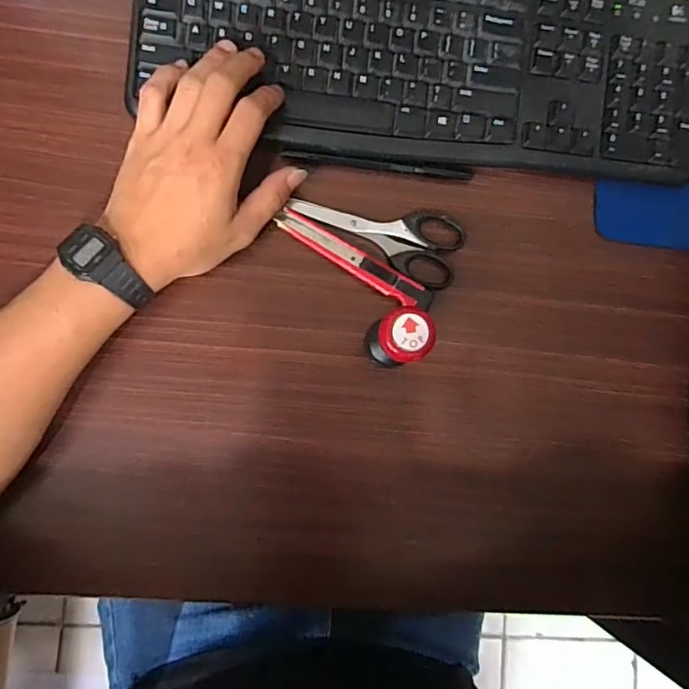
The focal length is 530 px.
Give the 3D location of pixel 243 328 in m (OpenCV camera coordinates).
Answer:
(-0.074, -0.012, 0.386)

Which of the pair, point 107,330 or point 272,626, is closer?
point 107,330

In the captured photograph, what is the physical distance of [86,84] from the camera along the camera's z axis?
1.386ft

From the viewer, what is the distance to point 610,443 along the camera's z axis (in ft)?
1.33

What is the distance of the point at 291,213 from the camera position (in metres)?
0.40

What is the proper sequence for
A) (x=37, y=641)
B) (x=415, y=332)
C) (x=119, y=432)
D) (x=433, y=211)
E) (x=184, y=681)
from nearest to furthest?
(x=415, y=332), (x=119, y=432), (x=433, y=211), (x=184, y=681), (x=37, y=641)

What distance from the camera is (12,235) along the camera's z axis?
385 millimetres

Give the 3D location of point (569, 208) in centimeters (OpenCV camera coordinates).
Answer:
(17.6, -10.7, 41.2)

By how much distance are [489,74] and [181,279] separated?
0.28 m

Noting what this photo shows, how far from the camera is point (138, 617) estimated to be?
0.51 metres

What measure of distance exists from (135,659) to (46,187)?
433mm

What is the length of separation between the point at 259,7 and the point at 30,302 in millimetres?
264

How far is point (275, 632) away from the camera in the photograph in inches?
19.93

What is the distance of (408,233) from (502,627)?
1078 millimetres

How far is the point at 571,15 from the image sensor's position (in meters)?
0.41

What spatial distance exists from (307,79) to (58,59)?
206 mm

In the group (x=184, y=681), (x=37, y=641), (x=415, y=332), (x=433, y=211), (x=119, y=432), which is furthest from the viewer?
(x=37, y=641)

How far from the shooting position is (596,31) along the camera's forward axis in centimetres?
40.7

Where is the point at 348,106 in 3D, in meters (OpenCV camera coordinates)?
(0.003, -0.178, 0.393)

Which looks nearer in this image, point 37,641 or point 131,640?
point 131,640

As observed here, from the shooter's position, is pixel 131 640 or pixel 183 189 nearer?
pixel 183 189

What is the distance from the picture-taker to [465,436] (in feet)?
1.33

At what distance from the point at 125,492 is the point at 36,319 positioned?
5.17 inches
